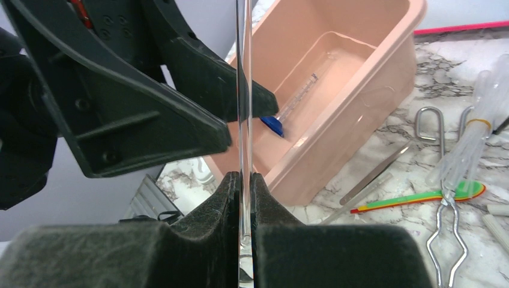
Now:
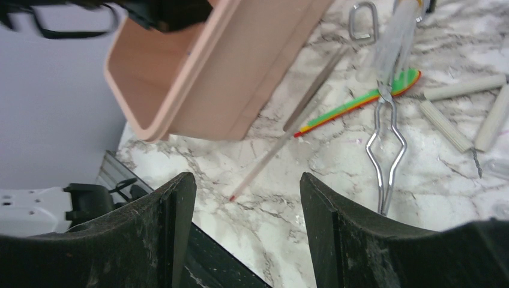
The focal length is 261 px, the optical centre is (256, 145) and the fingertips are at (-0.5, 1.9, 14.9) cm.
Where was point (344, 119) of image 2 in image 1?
[402, 209]
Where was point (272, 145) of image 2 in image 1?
[327, 215]
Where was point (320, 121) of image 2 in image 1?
[378, 205]
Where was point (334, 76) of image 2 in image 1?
[396, 166]
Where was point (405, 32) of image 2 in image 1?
[474, 151]
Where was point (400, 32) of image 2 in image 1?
[470, 150]
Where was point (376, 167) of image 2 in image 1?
[435, 264]
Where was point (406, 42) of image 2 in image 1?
[474, 159]
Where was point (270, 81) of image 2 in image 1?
[343, 158]
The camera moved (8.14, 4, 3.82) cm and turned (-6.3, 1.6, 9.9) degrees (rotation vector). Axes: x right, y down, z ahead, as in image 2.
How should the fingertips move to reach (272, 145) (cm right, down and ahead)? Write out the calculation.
In image 1: (327, 215)
Lens distortion: small
Corrected for the turn = (327, 215) rotated by (6.3, -1.6, -9.9) degrees = (326, 173)
Shift in x = 326 − 272 = 54 px
Pixels from centre = 326 − 256 = 70 px
Depth = (focal length × move right − pixels from centre × move ahead) / shift = (261 × 8.14 − 70 × 3.82) / 54 = (2124.54 − 267.4) / 54 = 1857.14 / 54 = 34.4 cm
Right of the camera = (x − centre x) × depth / focal length = (272 − 256) × 34.4 / 261 = 2.1 cm
Down from the camera = (y − centre y) × depth / focal length = (145 − 145) × 34.4 / 261 = 0.0 cm
From the fingertips = (right, down, depth) − fingertips = (2.1, 0.0, 34.4) − (-0.5, 1.9, 14.9) = (2.6, -1.9, 19.5) cm
Is that point where the fingertips would close? no
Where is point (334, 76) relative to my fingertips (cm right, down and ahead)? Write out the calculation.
In image 1: (396, 166)
Lens distortion: small
Corrected for the turn = (396, 166) rotated by (6.3, -1.6, -9.9) degrees = (386, 114)
Shift in x = 386 − 334 = 52 px
Pixels from centre = 386 − 256 = 130 px
Depth = (focal length × move right − pixels from centre × move ahead) / shift = (261 × 8.14 − 130 × 3.82) / 52 = (2124.54 − 496.6) / 52 = 1627.94 / 52 = 31.3 cm
Right of the camera = (x − centre x) × depth / focal length = (334 − 256) × 31.3 / 261 = 9.4 cm
Down from the camera = (y − centre y) × depth / focal length = (76 − 145) × 31.3 / 261 = -8.3 cm
From the fingertips = (right, down, depth) − fingertips = (9.4, -8.3, 31.3) − (-0.5, 1.9, 14.9) = (9.9, -10.2, 16.4) cm
Is that point where the fingertips would close? no
